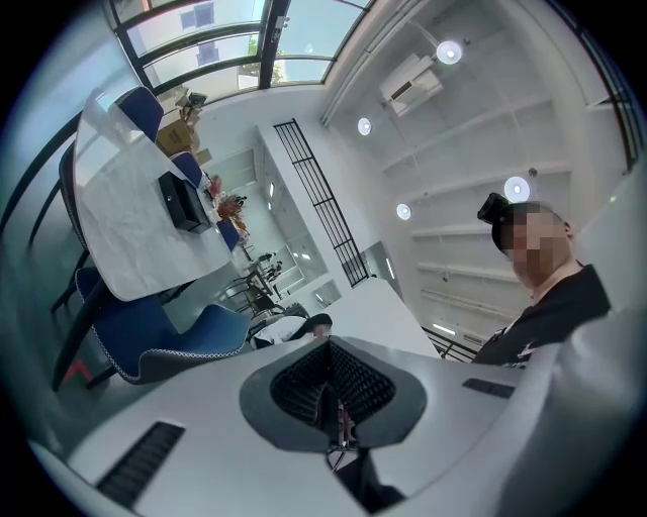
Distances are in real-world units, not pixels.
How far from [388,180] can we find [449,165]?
2.269 metres

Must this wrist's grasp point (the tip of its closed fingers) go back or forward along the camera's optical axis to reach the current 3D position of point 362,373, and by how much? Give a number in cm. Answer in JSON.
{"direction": "back", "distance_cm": 4.0}

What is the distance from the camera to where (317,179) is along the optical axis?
14.741 ft

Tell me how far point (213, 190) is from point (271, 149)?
2.525 metres

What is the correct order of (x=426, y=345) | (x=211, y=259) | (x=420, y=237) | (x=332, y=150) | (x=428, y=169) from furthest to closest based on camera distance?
(x=420, y=237)
(x=332, y=150)
(x=428, y=169)
(x=426, y=345)
(x=211, y=259)

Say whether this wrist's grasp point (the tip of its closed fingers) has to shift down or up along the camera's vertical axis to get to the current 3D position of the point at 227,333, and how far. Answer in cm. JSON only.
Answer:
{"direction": "down", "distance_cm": 18.8}

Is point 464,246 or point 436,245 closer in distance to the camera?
point 464,246

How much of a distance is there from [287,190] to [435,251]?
5601mm

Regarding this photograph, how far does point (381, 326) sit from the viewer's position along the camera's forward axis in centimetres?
316.8

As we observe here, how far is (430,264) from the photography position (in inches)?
213.74

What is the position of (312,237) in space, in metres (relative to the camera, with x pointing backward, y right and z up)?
(-4.602, -0.382, 0.701)

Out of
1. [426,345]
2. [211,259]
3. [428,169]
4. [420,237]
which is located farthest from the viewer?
[420,237]

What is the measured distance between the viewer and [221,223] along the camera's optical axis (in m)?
1.157

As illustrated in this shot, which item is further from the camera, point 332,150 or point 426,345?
point 332,150

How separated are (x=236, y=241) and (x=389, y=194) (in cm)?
548.7

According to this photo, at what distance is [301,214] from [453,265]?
217.80 inches

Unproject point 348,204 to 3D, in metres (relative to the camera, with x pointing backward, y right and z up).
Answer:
(-4.836, 0.747, 1.858)

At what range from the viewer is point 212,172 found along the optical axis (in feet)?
13.890

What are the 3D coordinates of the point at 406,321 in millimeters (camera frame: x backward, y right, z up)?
(-3041, 1803, -1351)

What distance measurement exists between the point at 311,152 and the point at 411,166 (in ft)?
10.791

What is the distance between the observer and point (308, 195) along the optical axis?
443.9cm

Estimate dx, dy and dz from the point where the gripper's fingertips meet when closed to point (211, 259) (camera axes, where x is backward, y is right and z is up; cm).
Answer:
(-58.1, -59.8, 6.3)

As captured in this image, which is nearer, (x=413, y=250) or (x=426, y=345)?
(x=426, y=345)

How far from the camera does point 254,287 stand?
2314 mm

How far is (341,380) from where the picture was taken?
0.278 feet

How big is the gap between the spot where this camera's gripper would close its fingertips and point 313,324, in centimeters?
148.9

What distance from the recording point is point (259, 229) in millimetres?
6018
